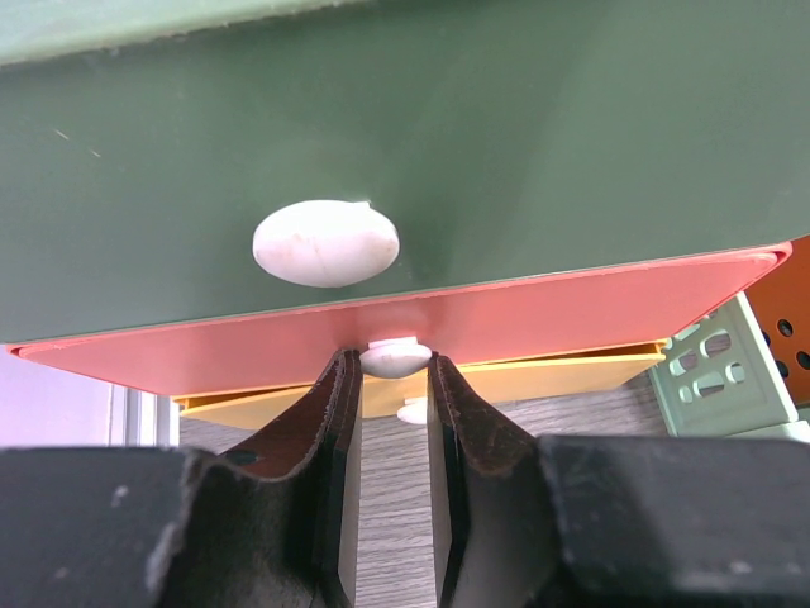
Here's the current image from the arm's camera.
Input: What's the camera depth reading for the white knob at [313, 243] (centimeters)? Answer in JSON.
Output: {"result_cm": 7.5}
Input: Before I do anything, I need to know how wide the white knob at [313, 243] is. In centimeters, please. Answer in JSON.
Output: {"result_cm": 2.3}
